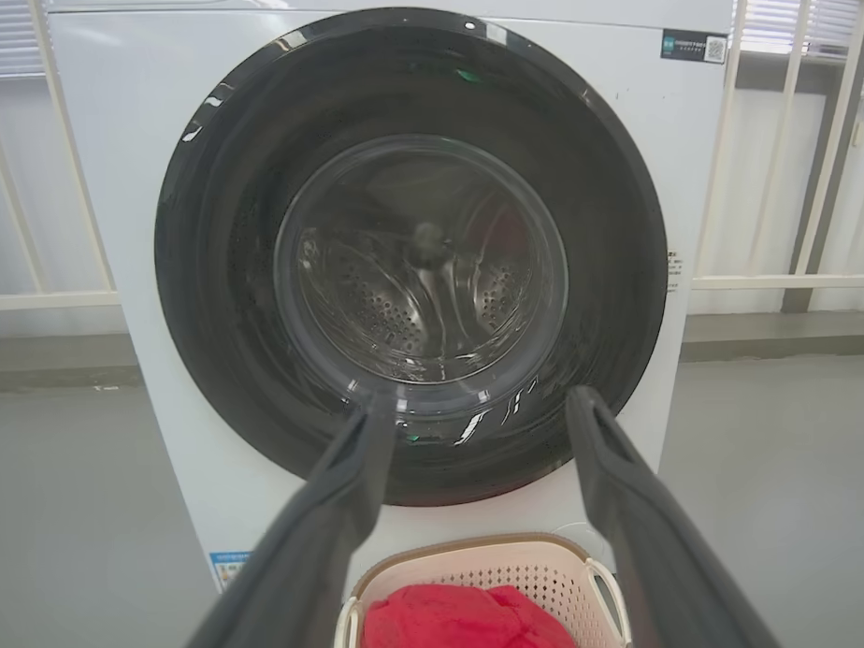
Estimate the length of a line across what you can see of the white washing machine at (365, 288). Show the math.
True size ≈ 57.5 cm
Endpoints: (118, 288), (687, 288)
Apparent size = 687 − 118 = 569 px
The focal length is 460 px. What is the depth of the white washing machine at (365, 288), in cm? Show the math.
Distance = focal length × true size ÷ apparent size = 460 × 57.5 ÷ 569 = 46.5 cm
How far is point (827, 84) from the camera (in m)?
1.278
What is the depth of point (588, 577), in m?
0.545
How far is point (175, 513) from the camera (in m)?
0.733
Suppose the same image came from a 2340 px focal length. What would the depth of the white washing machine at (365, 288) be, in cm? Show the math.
Distance = focal length × true size ÷ apparent size = 2340 × 57.5 ÷ 569 = 236.5 cm
